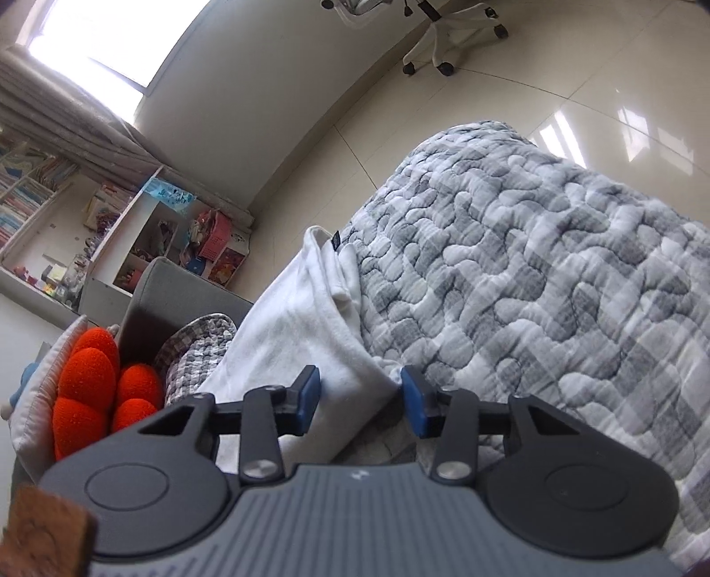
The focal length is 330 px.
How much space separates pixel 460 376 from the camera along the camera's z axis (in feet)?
0.469

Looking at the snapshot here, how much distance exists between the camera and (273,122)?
1720 mm

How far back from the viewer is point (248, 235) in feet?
6.572

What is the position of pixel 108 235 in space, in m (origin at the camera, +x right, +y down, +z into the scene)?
(-0.986, -0.234, 1.024)

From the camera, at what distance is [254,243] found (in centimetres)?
189.4

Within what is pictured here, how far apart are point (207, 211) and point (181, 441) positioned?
6.693 feet

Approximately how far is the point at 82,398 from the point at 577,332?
0.690 m

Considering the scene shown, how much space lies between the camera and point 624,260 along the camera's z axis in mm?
104

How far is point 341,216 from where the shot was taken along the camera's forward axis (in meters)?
1.227

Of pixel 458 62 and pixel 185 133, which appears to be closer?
pixel 458 62

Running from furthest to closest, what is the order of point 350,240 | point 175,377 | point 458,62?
point 458,62, point 175,377, point 350,240

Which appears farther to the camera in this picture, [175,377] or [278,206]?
[278,206]

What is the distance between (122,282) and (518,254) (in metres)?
1.748

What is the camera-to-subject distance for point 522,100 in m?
0.747

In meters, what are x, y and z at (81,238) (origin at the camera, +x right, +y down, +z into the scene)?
(-1.593, -0.322, 1.390)

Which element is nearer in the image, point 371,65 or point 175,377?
point 175,377

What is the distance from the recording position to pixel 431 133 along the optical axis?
40.04 inches

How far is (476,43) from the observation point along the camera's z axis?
3.479 ft

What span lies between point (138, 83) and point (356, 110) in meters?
1.340

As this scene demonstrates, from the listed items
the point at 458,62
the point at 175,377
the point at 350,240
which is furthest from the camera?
the point at 458,62

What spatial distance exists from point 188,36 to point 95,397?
1862 mm

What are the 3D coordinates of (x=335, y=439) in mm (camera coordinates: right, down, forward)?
(-11, 72, 153)

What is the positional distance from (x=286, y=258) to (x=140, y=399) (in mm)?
1007
